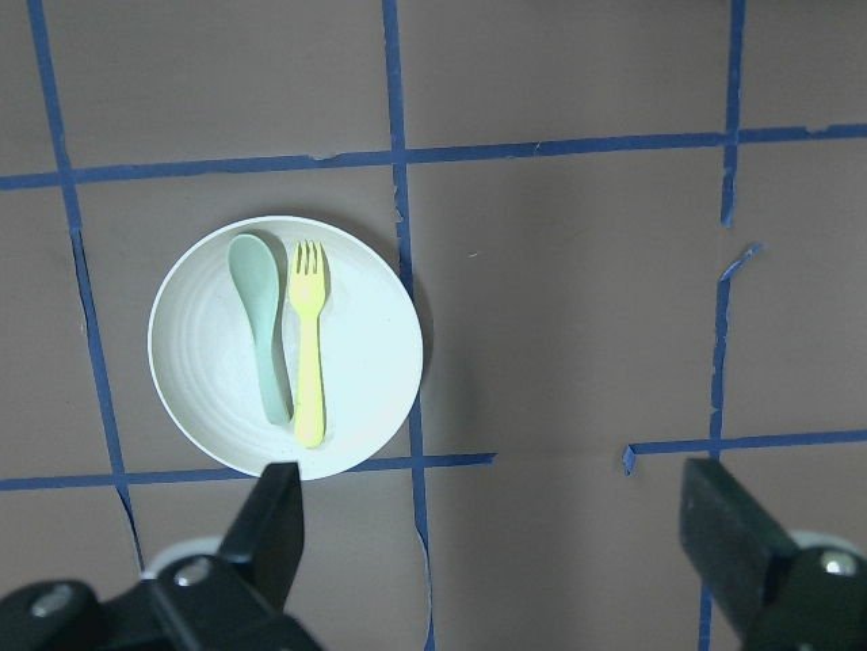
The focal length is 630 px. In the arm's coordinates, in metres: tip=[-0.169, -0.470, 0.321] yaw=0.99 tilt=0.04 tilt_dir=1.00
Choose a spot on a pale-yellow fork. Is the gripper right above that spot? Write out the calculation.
Pale-yellow fork: at (310, 347)
Where the gripper would land: (453, 286)
Error right in the image ≈ -0.108 m
Error up in the image ≈ -0.043 m
Image right, in the arm's axes = (cos(yaw), sin(yaw)) = (cos(0.99), sin(0.99)) = (0.549, 0.836)
Image up, in the arm's axes = (-sin(yaw), cos(yaw)) = (-0.836, 0.549)
Move = error right × image right + error up × image up = -0.108 × (0.549, 0.836) + (-0.043) × (-0.836, 0.549) = (-0.023, -0.114) m
Target = tip + move = (-0.169, -0.470) + (-0.023, -0.114) = (-0.192, -0.584) m
Length of the move = √((-0.023)² + (-0.114)²) = 0.116 m
Lined up (within 0.02 m)? 0.116 ≥ 0.02, so no
